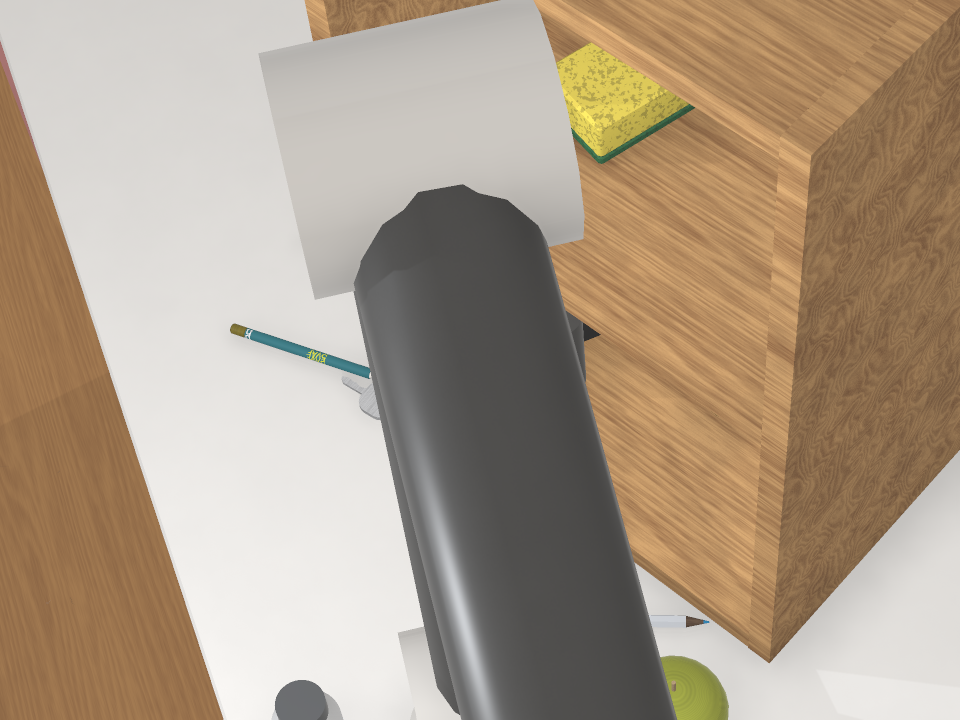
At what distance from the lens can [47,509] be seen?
2.317 m

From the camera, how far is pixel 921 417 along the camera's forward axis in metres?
1.342

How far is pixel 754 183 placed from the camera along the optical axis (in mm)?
1263

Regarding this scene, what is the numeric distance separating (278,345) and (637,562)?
29.9 centimetres

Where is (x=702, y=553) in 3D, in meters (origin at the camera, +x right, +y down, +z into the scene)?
(0.142, 0.123, 1.416)

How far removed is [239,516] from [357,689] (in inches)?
5.98

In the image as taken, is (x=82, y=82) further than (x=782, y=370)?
Yes

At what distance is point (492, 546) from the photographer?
0.735 metres

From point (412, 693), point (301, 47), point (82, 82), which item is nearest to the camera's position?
point (301, 47)

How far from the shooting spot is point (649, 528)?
1.428 m

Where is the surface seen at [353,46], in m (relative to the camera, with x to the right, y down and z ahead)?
(-0.044, -0.110, 0.781)

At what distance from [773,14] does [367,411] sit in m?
0.576

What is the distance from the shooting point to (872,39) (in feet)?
3.260

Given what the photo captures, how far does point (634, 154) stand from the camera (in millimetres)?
1281

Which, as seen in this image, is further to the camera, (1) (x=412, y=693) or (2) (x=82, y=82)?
(2) (x=82, y=82)

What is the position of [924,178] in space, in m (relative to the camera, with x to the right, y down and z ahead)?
(0.219, -0.089, 1.095)

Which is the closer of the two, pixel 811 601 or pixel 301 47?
pixel 301 47

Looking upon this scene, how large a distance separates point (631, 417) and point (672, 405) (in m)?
0.029

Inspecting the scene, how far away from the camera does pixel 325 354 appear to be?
1531 mm

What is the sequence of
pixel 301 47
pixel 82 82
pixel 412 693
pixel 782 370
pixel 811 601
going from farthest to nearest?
pixel 82 82 → pixel 811 601 → pixel 412 693 → pixel 782 370 → pixel 301 47

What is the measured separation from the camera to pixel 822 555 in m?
1.343

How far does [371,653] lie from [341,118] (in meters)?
0.705

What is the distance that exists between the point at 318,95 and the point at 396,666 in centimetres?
70.2
